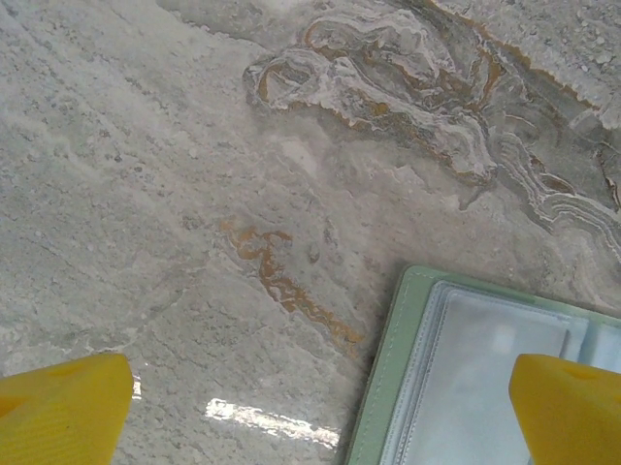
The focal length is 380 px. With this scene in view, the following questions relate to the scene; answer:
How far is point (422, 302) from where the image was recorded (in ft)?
0.502

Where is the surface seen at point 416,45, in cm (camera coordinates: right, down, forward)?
(4.0, -7.4, 14.9)

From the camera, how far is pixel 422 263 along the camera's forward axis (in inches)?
6.01

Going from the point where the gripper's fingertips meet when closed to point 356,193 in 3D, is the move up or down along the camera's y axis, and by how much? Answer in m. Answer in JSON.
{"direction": "up", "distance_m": 0.051}

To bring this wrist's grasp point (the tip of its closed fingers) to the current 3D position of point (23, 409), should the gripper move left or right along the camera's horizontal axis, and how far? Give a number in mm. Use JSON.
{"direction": "left", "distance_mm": 51}

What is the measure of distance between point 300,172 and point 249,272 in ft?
0.141

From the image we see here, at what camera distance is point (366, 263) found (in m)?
0.151

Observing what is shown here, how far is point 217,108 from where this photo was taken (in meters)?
0.143

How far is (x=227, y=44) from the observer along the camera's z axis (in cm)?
14.3

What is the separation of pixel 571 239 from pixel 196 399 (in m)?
0.166

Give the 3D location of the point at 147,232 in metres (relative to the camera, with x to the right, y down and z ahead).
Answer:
(-0.063, 0.000, 0.143)

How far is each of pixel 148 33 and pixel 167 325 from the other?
0.110 metres

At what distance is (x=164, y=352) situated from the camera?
0.475 feet

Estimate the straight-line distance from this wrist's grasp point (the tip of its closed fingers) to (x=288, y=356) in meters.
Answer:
0.059

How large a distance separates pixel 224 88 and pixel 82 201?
0.067 m

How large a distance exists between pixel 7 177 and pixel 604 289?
241 mm

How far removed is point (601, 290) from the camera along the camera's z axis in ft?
0.526

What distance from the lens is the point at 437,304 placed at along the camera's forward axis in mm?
153

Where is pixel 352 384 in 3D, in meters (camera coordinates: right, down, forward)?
(0.015, 0.061, 0.152)

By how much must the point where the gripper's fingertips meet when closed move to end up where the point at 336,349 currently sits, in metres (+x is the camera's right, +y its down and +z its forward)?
(0.007, 0.011, 0.058)

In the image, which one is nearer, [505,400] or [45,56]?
[45,56]

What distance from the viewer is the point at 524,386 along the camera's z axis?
3.45 inches

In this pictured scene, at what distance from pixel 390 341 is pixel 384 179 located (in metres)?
0.064
